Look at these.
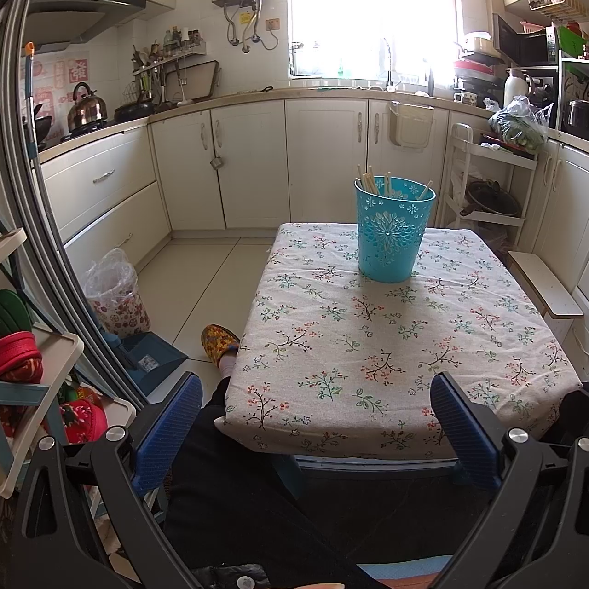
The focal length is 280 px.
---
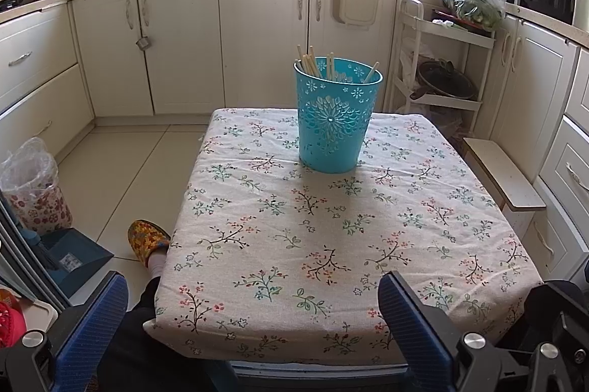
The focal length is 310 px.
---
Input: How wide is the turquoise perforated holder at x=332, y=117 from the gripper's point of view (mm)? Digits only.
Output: 113
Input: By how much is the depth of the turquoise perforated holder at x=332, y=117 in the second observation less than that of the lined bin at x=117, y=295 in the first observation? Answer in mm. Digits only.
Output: 370
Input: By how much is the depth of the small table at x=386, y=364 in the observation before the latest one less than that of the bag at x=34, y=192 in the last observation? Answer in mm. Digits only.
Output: 447
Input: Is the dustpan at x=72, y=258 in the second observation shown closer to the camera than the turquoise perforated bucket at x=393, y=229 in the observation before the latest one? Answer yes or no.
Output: no
